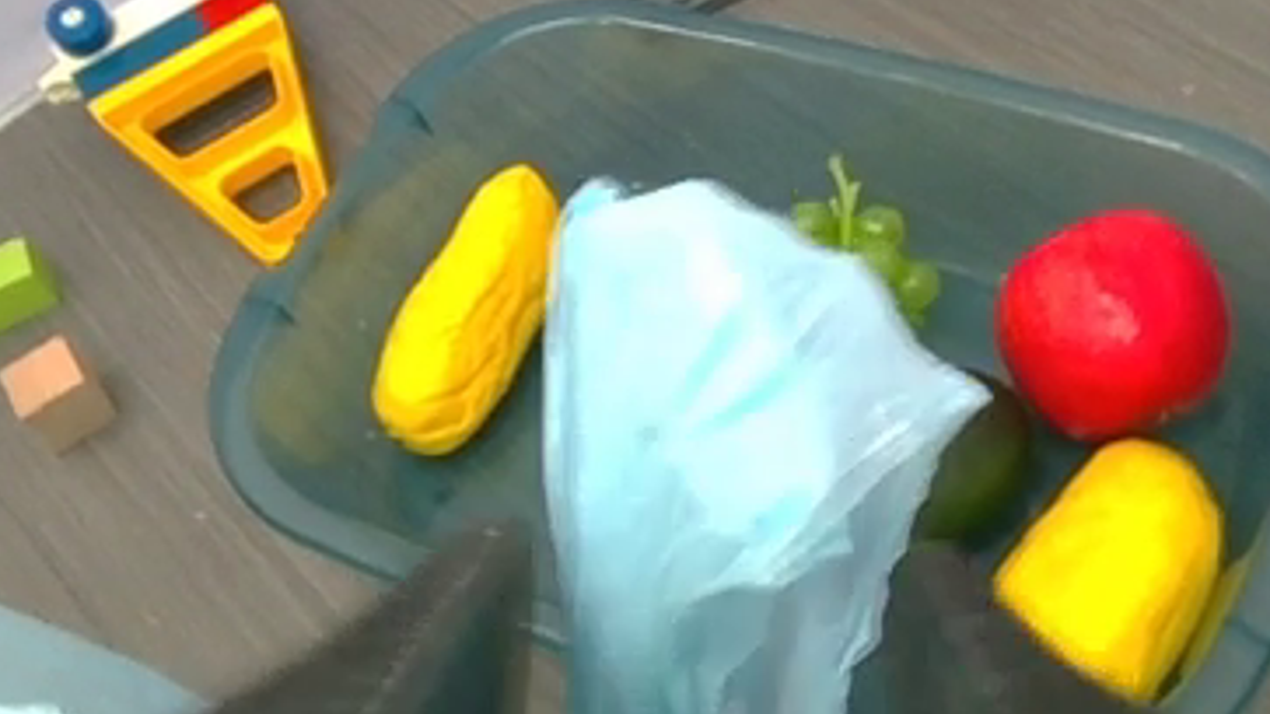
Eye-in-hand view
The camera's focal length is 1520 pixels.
Q1. Which has the larger distance to the camera, the red fruit at (1110, 323) or the plastic bag at (760, 411)? Reply in plain English.
A1. The red fruit, it's more distant.

Q2. How broad is the red fruit at (1110, 323)? Reply in plain English.
A2. Around 75 mm, I'd say.

Q3. Let me know the depth of the yellow fruit at (460, 334). Reply in plain English.
A3. The yellow fruit at (460, 334) sits about 573 mm away.

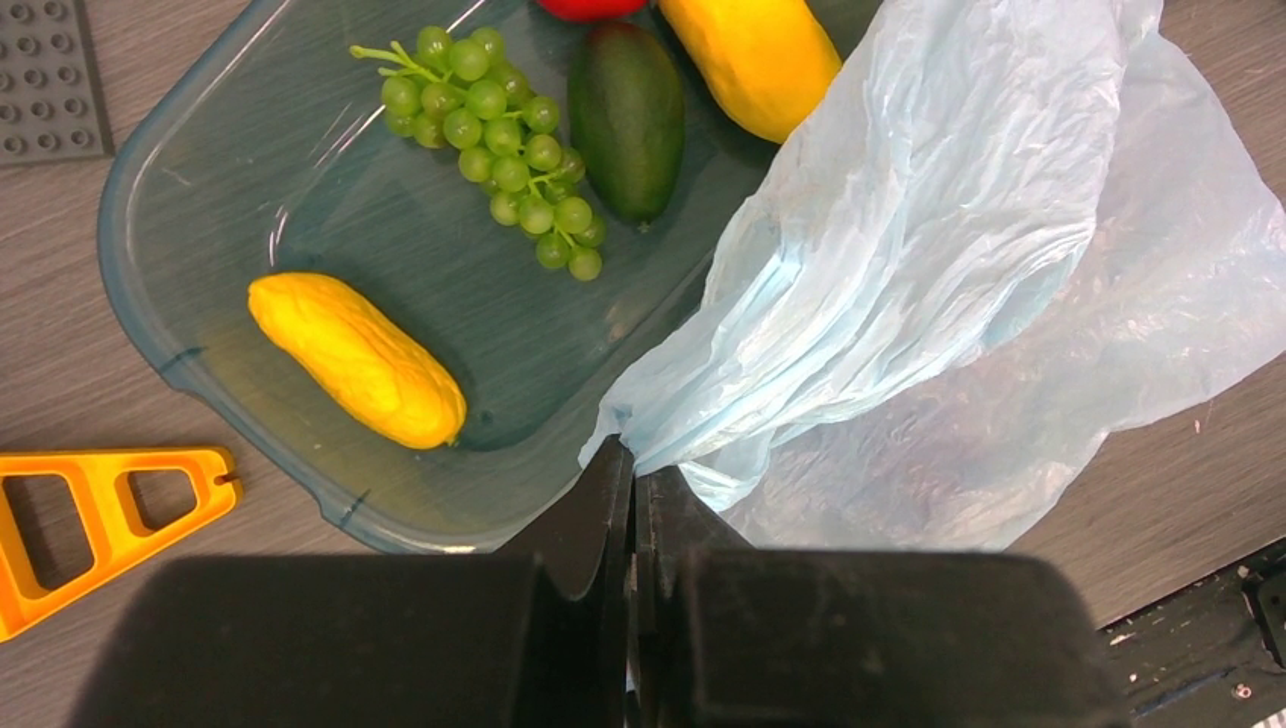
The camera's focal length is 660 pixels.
Q4. How broad is the yellow fruit at (363, 360)? Reply in plain English.
A4. Around 46 mm, I'd say.

Q5. Let me know the depth of the yellow fruit at (363, 360). Reply in plain English.
A5. The yellow fruit at (363, 360) sits about 322 mm away.

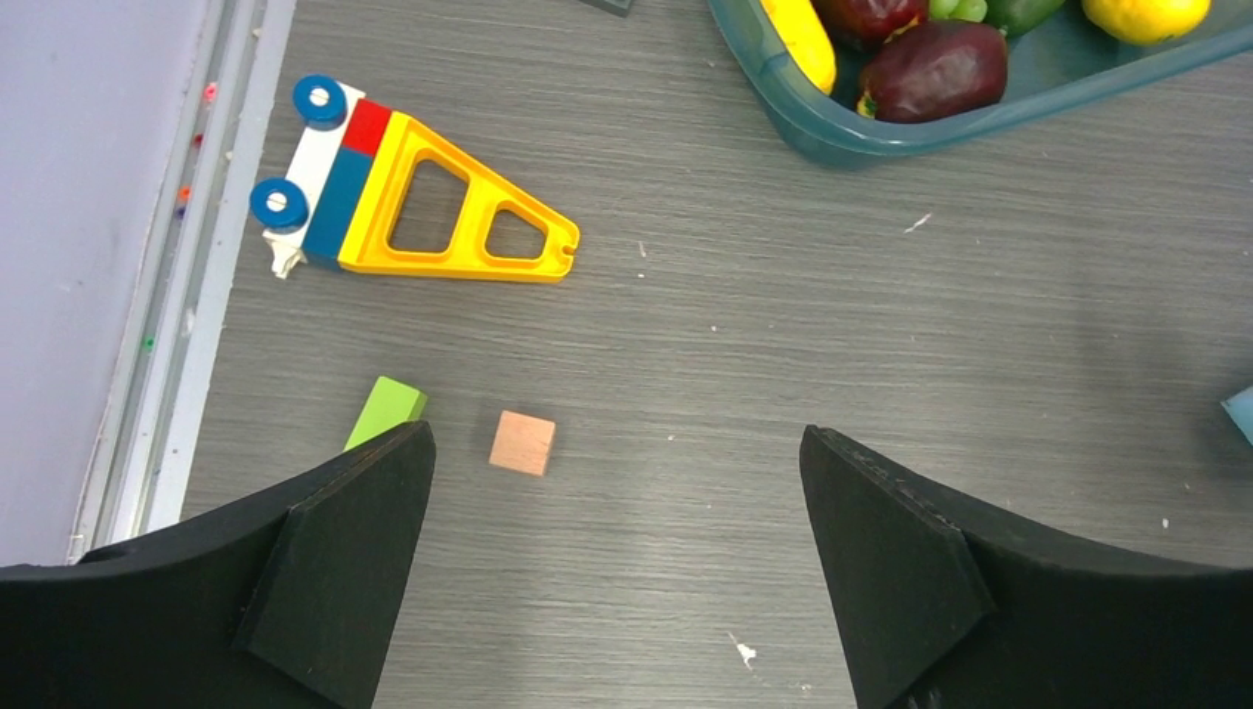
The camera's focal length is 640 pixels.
Q6. How broad is the brown cube? Reply in plain English.
A6. Around 30 mm, I'd say.

Q7. Let me know the depth of the brown cube. Reply in plain English.
A7. The brown cube sits about 346 mm away.

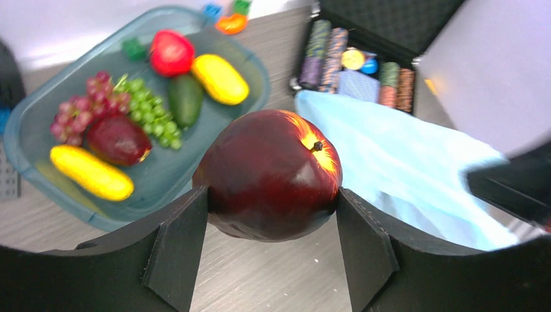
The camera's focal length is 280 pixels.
Q8. How broad is the long yellow fruit at (102, 179)? Reply in plain English.
A8. Around 45 mm, I'd say.

Q9. Let me know the depth of the dark red fruit at (270, 170). Reply in plain English.
A9. The dark red fruit at (270, 170) sits about 124 mm away.

